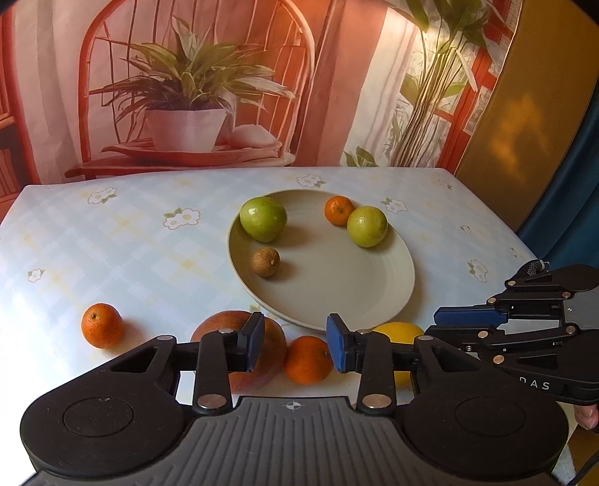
What's the distance from my viewpoint to the small tangerine @ (338, 210)? (Unit: inches) Reply in plain English. Maybe 12.8 in.
What's the distance from my viewpoint to the small brown fruit @ (266, 263)? (Unit: inches) Reply in plain English. Maybe 9.9 in.
What's the distance from my viewpoint to the beige plate @ (337, 295)? (Unit: inches) Reply in plain English. Maybe 10.5 in.
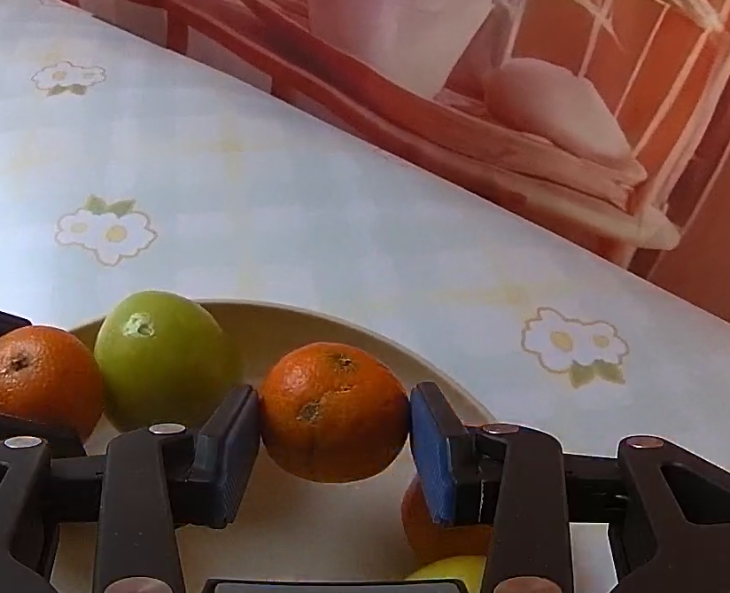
What's the distance from my viewpoint to the green apple @ (167, 361)? (Unit: inches) Reply in plain English. Maybe 7.0 in.
What's the distance from my viewpoint to the spot at (440, 24)? (Unit: inches) Reply in plain English. Maybe 13.9 in.
What's the distance from my viewpoint to the spot at (438, 475)? (Unit: inches) Reply in plain English. Maybe 4.3 in.
